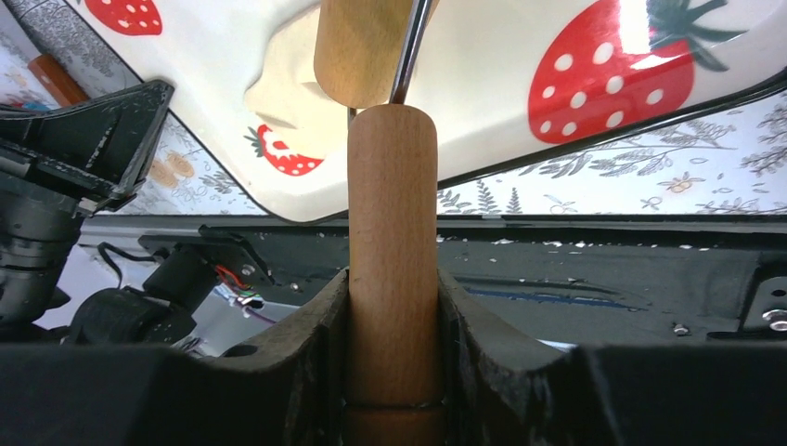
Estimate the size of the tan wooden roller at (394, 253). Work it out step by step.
Actual span ≈ 8.4 cm
Edge pixels: (394, 105), (394, 405)
Span in the image = 405 - 105 = 300 px
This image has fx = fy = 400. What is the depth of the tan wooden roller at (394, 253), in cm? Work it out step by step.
Depth = focal length · actual span / span in the image = 400 · 8.4 / 300 = 11.2 cm
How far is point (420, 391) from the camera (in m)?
0.106
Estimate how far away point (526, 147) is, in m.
0.226
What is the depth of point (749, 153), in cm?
18.8
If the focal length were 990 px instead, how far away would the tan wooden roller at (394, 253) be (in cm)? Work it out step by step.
Depth = focal length · actual span / span in the image = 990 · 8.4 / 300 = 27.7 cm
